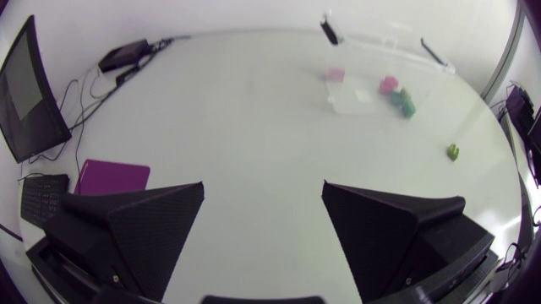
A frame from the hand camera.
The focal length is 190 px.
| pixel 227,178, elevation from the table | 0.0cm |
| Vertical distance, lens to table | 29.8cm |
